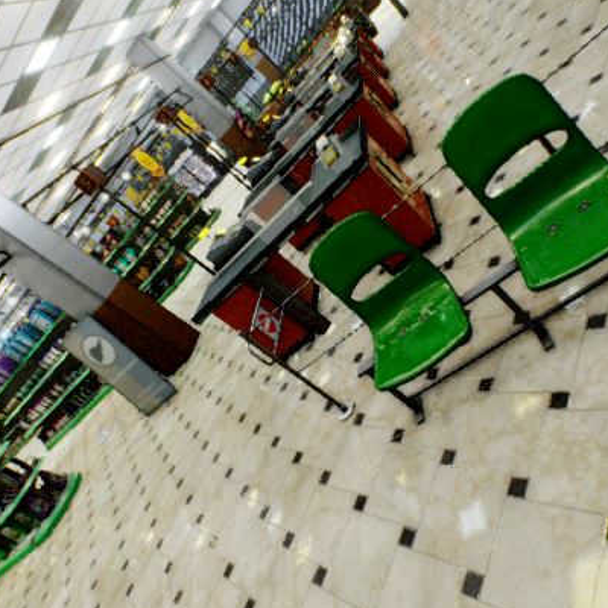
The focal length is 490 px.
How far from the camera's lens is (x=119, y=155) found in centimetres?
2622

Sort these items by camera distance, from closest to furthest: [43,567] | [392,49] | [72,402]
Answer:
1. [43,567]
2. [392,49]
3. [72,402]

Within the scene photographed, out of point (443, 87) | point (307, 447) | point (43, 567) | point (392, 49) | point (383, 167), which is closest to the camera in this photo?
point (307, 447)

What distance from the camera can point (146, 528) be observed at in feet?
16.3

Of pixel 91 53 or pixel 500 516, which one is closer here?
pixel 500 516

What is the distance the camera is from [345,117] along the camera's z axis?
18.2 ft

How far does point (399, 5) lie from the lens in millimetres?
12337

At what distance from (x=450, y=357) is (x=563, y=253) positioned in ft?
3.65

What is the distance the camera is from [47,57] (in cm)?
924

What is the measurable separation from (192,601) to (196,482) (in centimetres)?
128

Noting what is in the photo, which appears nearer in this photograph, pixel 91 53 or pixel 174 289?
pixel 91 53

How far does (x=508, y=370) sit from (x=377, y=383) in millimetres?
718

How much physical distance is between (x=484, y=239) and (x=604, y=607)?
2.40 metres

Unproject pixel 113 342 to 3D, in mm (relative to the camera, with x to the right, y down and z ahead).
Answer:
(-2709, 549, 6967)

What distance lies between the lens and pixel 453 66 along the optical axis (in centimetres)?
666

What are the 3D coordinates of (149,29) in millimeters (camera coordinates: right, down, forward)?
(-4522, -8079, 14258)

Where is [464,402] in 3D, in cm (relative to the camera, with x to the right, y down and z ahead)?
(89, 54, 268)

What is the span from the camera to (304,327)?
457 centimetres

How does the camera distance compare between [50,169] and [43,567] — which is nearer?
[43,567]

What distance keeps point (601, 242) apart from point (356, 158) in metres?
2.26

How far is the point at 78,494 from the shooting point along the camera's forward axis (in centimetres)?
791

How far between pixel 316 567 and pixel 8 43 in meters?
8.67

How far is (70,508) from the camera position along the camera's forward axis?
25.4 feet
